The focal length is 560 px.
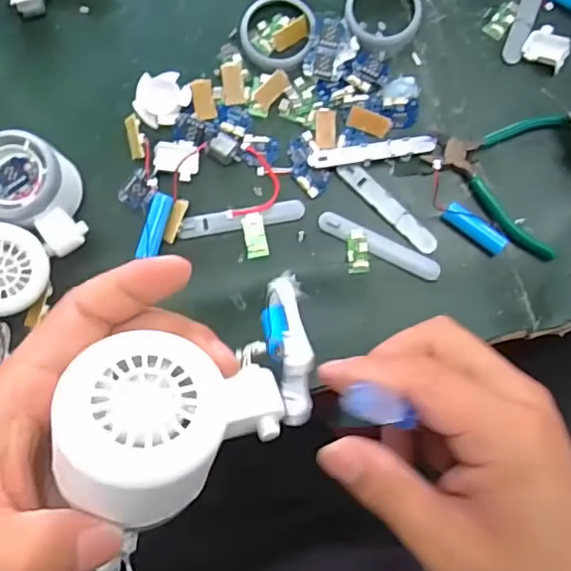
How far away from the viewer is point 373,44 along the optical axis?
16.60 inches

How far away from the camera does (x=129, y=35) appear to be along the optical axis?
0.433m

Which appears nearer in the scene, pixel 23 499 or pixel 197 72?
pixel 23 499

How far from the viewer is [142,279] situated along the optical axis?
22.5 cm

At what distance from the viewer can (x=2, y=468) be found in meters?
0.212

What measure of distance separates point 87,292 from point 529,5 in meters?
0.398

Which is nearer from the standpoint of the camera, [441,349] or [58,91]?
[441,349]

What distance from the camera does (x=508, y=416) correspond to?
20.9cm

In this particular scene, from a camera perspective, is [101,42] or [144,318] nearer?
[144,318]

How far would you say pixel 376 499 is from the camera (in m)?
0.226

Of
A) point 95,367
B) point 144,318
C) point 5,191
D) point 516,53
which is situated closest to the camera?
point 95,367

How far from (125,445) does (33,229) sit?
0.813ft

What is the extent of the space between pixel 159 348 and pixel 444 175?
29.1cm

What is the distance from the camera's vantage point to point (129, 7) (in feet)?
1.424

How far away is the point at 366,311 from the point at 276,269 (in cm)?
7.3

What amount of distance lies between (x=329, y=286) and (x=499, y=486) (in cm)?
22.2

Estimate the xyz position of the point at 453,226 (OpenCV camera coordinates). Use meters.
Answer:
(0.124, -0.043, 0.406)

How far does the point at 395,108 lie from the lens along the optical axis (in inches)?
16.20

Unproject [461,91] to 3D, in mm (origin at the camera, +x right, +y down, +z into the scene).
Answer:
(135, -148, 415)

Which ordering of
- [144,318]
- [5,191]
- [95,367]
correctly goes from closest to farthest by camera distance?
[95,367], [144,318], [5,191]

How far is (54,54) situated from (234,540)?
41.0 cm

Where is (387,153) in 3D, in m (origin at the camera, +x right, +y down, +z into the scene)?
(0.077, -0.099, 0.410)

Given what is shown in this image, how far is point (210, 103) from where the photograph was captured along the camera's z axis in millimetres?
421
